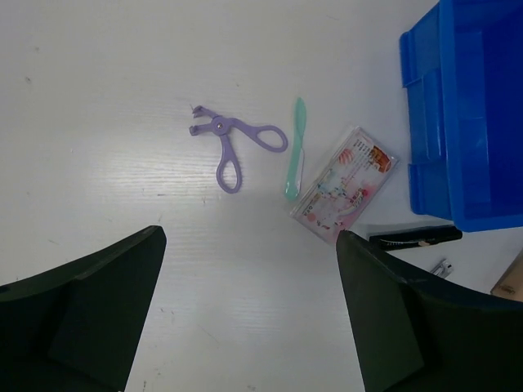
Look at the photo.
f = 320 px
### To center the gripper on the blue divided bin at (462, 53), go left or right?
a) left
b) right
b) right

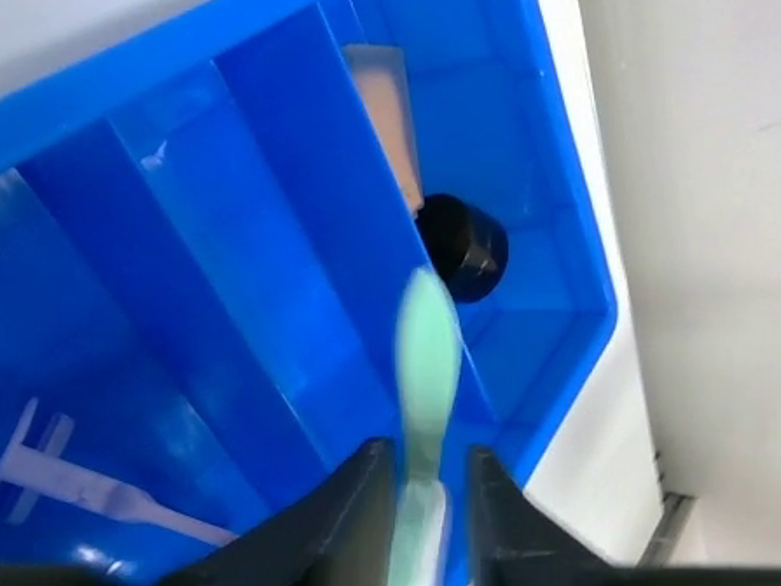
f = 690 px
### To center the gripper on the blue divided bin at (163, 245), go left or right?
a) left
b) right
a) left

